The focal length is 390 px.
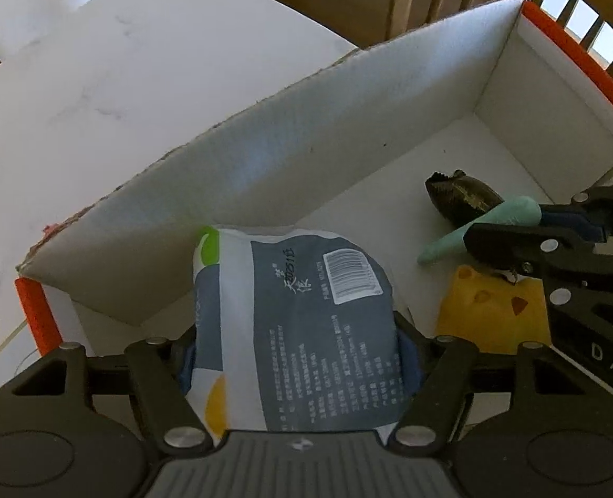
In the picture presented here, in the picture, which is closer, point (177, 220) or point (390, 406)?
point (390, 406)

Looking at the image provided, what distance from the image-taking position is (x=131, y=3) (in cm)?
31.7

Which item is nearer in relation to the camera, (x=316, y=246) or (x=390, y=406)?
(x=390, y=406)

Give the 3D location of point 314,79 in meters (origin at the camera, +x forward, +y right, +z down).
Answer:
(0.139, 0.003, -0.064)

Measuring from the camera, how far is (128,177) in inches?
9.88

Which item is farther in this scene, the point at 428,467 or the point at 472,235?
the point at 472,235

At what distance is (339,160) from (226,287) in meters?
0.10

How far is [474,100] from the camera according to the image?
244 millimetres

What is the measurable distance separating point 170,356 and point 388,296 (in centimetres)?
7.9

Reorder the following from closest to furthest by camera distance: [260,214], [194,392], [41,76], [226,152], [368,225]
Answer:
[194,392] < [226,152] < [260,214] < [368,225] < [41,76]

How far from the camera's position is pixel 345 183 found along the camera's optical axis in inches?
9.16

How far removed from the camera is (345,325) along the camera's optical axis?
0.441 ft

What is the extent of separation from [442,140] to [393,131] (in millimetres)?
59

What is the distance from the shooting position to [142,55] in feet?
0.95

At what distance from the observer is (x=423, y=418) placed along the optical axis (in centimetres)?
6.7

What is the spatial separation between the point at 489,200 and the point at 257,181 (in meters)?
0.12

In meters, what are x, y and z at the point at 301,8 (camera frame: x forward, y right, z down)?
(1.356, -0.018, -0.952)

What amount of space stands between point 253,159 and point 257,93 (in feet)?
0.46

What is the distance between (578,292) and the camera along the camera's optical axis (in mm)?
92

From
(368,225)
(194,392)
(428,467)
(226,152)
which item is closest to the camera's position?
(428,467)

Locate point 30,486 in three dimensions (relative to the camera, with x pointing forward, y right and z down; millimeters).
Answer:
(41, -42, 37)

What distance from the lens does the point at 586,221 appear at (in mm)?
120

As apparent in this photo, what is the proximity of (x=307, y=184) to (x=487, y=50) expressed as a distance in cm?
13.3
